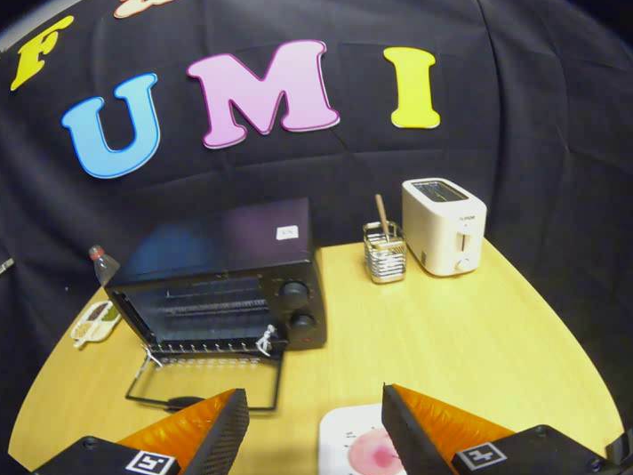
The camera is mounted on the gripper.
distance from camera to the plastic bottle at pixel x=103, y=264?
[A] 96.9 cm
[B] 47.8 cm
B
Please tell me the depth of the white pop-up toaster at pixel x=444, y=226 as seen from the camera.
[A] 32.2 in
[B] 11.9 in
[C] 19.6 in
C
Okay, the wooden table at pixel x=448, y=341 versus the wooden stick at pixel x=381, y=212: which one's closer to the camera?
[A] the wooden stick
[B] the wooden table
B
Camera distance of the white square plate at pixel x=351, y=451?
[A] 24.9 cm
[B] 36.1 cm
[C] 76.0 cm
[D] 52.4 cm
A
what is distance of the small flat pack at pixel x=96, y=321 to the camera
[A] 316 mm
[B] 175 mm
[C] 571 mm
C
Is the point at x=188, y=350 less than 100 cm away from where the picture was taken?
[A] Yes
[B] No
A
